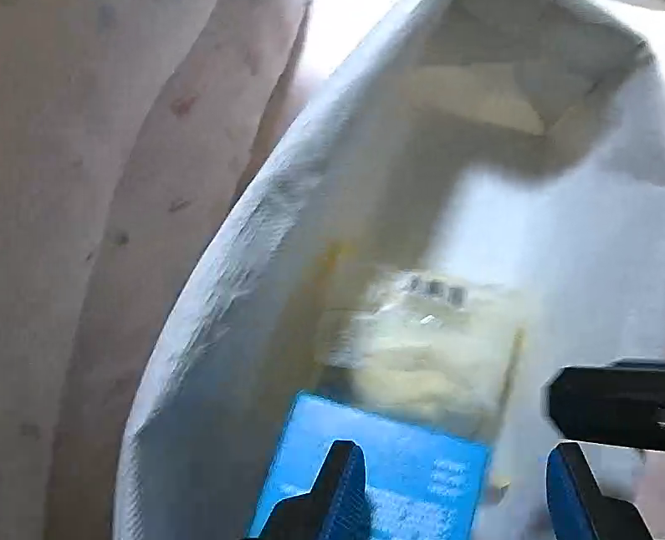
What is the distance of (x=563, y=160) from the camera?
27.9 centimetres

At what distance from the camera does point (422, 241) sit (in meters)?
0.280

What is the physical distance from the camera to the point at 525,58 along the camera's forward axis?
272mm

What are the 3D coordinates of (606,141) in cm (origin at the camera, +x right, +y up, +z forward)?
(14.0, 7.1, 24.0)

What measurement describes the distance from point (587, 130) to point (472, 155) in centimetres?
7.3

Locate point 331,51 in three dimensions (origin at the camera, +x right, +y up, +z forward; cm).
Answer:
(-0.7, 16.9, 38.0)

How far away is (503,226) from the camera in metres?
0.281

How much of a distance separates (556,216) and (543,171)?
4.4 cm

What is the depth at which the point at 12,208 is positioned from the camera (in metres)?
0.135

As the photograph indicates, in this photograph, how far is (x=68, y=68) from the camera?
151mm

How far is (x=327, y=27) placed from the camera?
15.85 inches

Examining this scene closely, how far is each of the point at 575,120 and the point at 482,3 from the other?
90 millimetres

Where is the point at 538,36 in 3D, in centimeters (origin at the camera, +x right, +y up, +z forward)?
(10.8, 13.5, 25.5)

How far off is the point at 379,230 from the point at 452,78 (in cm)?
11.3

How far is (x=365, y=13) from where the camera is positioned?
412mm

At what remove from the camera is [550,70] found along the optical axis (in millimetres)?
268
